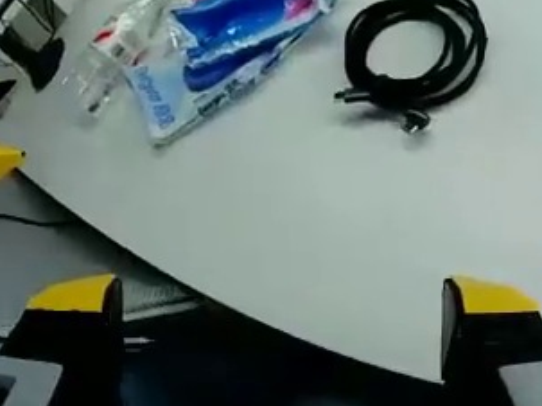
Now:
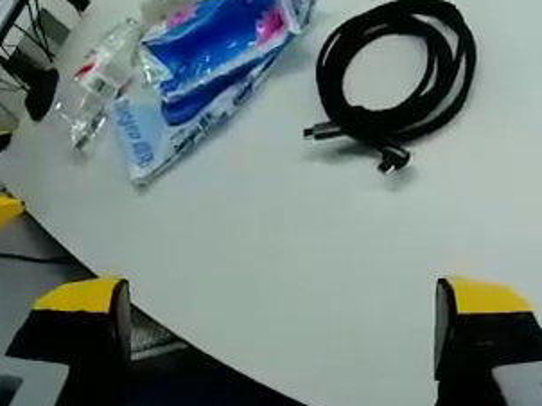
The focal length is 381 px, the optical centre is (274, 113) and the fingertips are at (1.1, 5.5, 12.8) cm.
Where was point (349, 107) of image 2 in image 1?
[374, 75]
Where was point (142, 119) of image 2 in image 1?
[163, 84]
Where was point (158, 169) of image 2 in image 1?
[180, 130]
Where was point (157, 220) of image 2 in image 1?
[175, 179]
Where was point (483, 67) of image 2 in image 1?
[494, 53]
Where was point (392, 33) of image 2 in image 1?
[411, 19]
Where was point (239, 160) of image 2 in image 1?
[264, 123]
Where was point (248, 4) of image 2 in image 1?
out of view
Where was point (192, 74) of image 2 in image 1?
[220, 43]
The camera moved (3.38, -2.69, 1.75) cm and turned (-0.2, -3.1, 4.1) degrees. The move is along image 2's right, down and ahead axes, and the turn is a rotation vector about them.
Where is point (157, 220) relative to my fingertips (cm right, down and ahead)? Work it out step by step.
In image 1: (175, 179)
Lens distortion: too large to triangulate
Estimated depth ≈ 28.2 cm
Right of the camera ≈ -9.3 cm
Down from the camera ≈ 8.5 cm
From the fingertips = (right, down, depth) - fingertips = (-9.3, 8.5, 28.2) - (1.1, 5.5, 12.8) = (-10.4, 3.0, 15.4) cm
Would closing now pinch that exact spot? no
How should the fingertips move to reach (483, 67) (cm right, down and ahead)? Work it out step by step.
In image 1: (494, 53)
Lens distortion: too large to triangulate
Estimated depth ≈ 20.4 cm
Right of the camera ≈ 12.7 cm
Down from the camera ≈ -2.8 cm
From the fingertips = (right, down, depth) - fingertips = (12.7, -2.8, 20.4) - (1.1, 5.5, 12.8) = (11.6, -8.3, 7.6) cm
Would closing now pinch that exact spot? no
